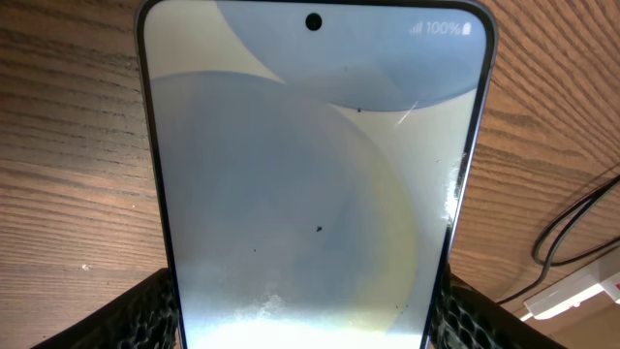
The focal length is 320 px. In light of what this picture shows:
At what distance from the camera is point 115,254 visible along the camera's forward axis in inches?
7.03

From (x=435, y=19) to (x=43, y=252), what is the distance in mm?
207

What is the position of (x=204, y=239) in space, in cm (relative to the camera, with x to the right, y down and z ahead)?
(-2.8, 1.7, 8.3)

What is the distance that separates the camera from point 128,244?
0.577 feet

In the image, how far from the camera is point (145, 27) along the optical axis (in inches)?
2.51

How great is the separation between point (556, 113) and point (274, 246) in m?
0.199

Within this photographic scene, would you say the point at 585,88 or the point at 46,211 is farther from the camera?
the point at 585,88

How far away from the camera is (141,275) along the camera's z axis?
19.8 cm

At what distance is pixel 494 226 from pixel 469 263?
0.201ft

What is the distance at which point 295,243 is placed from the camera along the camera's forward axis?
0.082 m

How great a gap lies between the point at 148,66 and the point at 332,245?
6.0 cm

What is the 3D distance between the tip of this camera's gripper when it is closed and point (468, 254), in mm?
259

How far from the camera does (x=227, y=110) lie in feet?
0.231

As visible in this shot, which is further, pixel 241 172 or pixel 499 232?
pixel 499 232

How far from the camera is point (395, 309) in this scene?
8.8 cm

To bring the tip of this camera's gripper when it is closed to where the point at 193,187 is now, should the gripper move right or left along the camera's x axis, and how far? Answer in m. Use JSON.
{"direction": "left", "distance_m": 0.028}

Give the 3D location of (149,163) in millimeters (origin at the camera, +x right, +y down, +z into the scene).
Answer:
(-74, -5, 143)

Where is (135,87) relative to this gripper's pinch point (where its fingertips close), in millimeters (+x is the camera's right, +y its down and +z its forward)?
(-66, -67, 23)

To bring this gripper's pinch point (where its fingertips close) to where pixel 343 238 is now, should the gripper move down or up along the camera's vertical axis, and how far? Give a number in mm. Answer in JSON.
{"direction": "up", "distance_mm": 17}

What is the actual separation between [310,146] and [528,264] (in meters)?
0.402

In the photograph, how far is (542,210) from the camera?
27.6cm

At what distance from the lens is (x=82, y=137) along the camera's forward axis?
12.6 cm

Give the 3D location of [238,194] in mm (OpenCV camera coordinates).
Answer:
(-18, 5, 78)

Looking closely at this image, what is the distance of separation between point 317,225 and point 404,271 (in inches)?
1.06

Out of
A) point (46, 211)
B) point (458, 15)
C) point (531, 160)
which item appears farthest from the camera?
point (531, 160)

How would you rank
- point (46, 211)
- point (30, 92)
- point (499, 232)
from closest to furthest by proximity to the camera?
point (30, 92)
point (46, 211)
point (499, 232)
